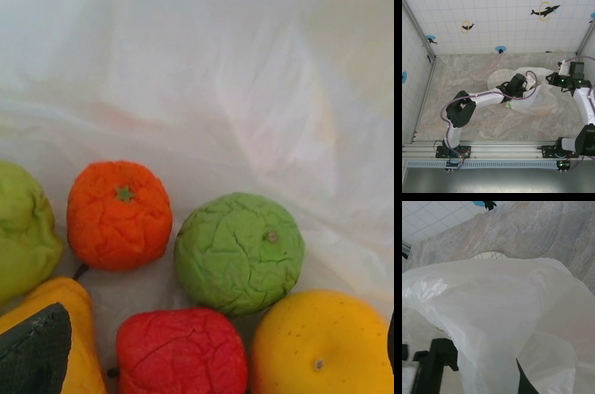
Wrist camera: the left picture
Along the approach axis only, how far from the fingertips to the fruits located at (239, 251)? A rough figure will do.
Roughly 8 centimetres.
